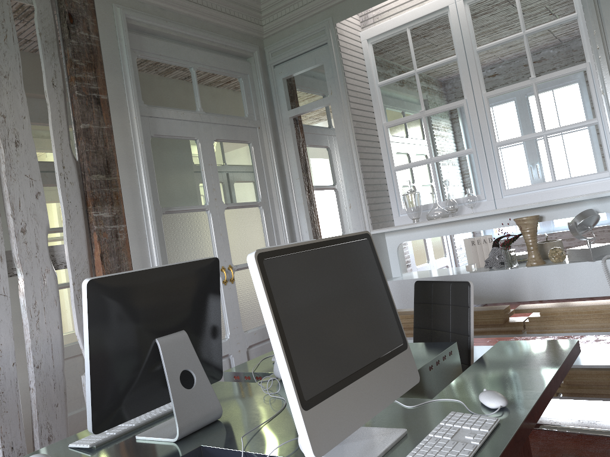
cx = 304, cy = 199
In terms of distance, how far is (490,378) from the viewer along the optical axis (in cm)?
154

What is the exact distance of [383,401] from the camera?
1224mm

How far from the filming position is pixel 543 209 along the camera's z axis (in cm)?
309

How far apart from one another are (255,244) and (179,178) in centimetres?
75

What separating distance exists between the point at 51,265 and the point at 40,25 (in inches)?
47.6

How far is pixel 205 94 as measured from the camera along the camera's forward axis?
3.53 m

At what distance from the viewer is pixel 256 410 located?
1608 mm

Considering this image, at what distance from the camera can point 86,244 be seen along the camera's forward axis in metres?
2.64

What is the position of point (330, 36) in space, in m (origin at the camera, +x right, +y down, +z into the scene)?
(0.18, -1.13, 3.66)

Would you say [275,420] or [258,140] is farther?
[258,140]

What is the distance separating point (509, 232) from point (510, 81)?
395 centimetres

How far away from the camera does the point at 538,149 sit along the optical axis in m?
3.25

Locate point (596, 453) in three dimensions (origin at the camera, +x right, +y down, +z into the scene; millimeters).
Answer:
(1373, 1201, 2484)

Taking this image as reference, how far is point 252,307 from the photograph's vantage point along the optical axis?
3.52 m

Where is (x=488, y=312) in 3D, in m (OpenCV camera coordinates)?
(1.09, 0.68, 3.13)

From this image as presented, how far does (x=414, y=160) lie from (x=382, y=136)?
30 cm

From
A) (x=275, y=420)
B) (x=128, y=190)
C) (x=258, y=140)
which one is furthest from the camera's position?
(x=258, y=140)

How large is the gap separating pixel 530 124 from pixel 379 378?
2.53 meters

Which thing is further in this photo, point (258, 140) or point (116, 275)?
point (258, 140)

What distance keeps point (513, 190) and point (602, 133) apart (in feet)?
1.93

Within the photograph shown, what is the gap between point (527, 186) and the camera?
3.27m

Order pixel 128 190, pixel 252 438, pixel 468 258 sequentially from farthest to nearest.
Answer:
1. pixel 468 258
2. pixel 128 190
3. pixel 252 438
